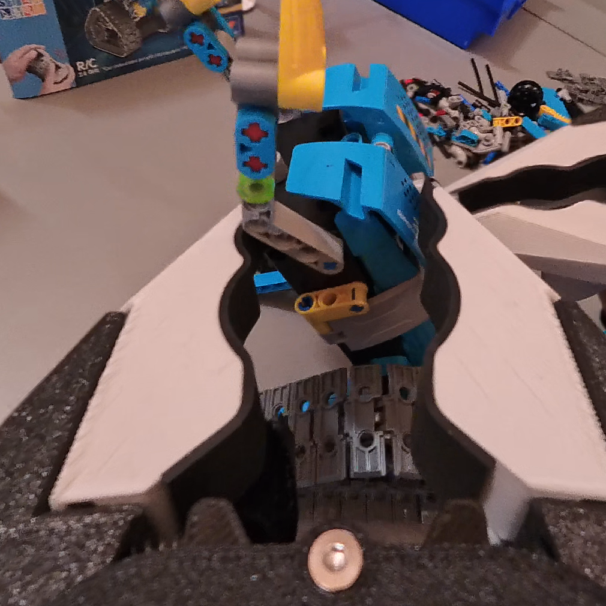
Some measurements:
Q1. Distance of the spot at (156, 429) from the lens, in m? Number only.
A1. 0.07

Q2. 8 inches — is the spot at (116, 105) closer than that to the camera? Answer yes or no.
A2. no

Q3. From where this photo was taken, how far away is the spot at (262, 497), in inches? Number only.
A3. 8

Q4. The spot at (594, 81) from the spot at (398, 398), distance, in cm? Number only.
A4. 50

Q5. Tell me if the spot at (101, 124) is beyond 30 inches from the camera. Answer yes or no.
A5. no

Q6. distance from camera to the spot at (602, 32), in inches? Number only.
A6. 22

